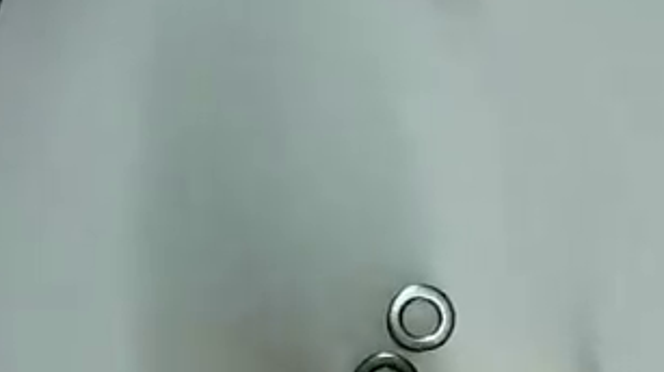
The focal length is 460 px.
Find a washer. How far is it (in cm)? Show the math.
Location: (418, 295)
Opposite edges: (420, 284), (420, 351)
Size in pixels = 351 − 284 = 67 px
Physical size ≈ 1.9 cm
Distance = focal length × physical size / size in pixels = 460 × 1.9 / 67 = 13.0 cm
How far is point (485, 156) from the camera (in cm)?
14.0
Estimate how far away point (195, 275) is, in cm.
13.3
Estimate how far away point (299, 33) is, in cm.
15.0
